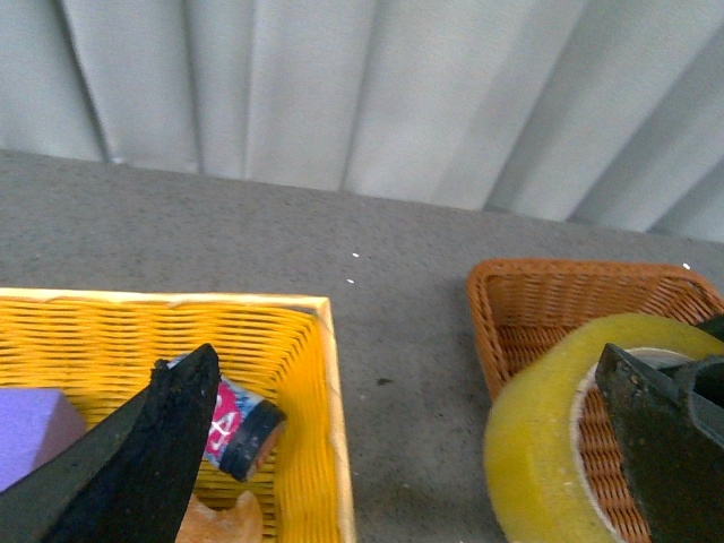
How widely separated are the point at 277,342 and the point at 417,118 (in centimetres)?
24.7

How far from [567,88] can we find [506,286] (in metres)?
0.200

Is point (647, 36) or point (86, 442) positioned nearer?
point (86, 442)

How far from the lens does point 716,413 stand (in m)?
0.077

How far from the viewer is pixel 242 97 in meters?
0.396

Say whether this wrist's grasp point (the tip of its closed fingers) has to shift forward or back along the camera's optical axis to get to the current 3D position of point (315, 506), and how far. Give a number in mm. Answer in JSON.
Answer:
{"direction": "forward", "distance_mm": 151}

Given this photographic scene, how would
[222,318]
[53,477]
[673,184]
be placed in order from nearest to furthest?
[53,477], [222,318], [673,184]

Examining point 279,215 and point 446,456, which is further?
point 279,215

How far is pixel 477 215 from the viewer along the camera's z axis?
1.696 ft

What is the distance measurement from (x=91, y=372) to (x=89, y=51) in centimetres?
23.9

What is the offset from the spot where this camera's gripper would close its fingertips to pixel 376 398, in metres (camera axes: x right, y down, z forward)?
(0.001, 0.075, 0.250)

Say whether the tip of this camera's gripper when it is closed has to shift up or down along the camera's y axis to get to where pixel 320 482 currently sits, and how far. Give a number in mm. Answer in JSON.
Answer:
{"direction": "down", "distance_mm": 98}

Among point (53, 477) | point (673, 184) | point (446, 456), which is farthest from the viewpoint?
point (673, 184)

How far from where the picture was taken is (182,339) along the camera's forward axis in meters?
0.308

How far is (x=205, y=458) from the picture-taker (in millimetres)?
290

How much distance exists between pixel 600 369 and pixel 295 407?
232 millimetres

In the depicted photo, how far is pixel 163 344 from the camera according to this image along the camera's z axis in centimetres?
30.7

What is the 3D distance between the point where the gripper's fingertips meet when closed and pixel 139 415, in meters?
0.055

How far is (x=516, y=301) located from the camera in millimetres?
396

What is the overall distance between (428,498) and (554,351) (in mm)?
176

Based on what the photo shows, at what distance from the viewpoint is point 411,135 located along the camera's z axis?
437 mm

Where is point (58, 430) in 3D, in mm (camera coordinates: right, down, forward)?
(-162, 81, 239)

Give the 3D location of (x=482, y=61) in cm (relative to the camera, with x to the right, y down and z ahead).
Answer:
(10.1, -18.1, 37.5)

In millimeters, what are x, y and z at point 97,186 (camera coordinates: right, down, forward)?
(-246, -86, 417)

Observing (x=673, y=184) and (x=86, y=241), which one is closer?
(x=86, y=241)

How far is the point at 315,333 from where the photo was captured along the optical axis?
30.9cm

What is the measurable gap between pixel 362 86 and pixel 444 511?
344 mm
